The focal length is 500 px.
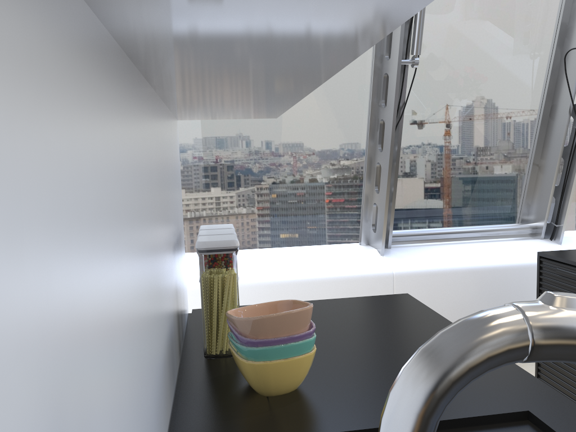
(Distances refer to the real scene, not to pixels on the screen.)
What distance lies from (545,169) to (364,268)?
1.57m

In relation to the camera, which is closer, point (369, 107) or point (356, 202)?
point (369, 107)

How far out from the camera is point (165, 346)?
99 centimetres

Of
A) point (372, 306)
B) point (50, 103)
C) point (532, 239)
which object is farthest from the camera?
point (532, 239)

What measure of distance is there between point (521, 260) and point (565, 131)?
935 millimetres

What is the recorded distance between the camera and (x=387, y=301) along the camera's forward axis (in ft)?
5.88

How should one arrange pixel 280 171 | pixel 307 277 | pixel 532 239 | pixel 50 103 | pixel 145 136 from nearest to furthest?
pixel 50 103, pixel 145 136, pixel 307 277, pixel 280 171, pixel 532 239

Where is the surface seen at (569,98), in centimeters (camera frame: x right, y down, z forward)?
(189, -79, 335)

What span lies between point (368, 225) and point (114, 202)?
321 cm

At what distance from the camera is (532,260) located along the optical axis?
3.43 m

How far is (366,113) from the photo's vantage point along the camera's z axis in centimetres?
338

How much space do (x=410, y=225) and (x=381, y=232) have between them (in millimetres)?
446

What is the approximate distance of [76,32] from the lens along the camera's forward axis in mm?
435

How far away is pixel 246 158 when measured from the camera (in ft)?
11.1

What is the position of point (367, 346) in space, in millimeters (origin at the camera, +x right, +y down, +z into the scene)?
(218, 356, 1366)

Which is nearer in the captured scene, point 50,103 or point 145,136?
point 50,103

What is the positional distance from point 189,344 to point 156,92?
729 millimetres

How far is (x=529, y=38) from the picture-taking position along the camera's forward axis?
11.0 ft

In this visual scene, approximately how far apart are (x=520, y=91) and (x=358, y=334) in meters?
2.75

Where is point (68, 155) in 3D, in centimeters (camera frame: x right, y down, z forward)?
(-17, -5, 39)

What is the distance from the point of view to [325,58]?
0.77m

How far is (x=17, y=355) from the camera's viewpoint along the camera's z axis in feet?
0.91

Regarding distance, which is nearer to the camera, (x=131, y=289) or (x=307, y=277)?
(x=131, y=289)
